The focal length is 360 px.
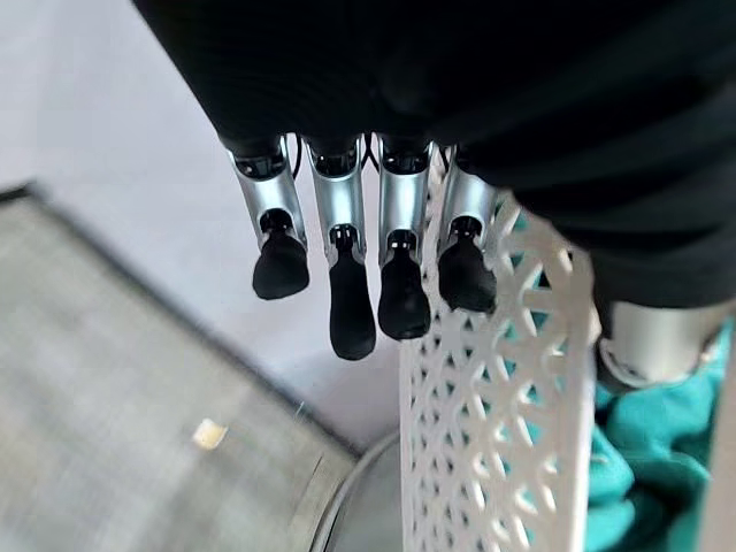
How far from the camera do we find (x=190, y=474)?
735mm

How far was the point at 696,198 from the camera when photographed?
0.238ft

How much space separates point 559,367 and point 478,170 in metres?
0.078

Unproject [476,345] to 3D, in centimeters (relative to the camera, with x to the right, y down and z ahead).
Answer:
(4.3, 2.1, 15.5)

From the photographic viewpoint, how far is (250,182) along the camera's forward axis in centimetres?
12.0

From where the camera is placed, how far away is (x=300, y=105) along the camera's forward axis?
3.36 inches

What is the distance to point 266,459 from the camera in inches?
33.55

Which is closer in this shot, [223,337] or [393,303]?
[393,303]

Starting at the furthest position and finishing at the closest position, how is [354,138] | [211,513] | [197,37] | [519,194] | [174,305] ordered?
[174,305], [211,513], [354,138], [519,194], [197,37]

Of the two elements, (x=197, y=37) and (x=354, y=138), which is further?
(x=354, y=138)

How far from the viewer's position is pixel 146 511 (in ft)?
2.149

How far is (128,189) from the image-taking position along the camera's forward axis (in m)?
0.785

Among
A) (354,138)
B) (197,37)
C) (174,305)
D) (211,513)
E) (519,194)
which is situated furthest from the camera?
(174,305)

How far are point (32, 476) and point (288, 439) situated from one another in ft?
1.579

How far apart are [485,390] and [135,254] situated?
0.949 m

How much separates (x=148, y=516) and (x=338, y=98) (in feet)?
2.717

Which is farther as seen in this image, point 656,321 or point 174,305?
point 174,305

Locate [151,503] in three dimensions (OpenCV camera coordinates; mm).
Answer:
(-418, 383, 666)

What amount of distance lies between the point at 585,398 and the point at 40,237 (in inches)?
43.93

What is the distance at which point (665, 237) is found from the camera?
3.34 inches

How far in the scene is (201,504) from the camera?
714mm

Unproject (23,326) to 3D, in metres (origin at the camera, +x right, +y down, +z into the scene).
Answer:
(-0.696, 0.058, 0.703)
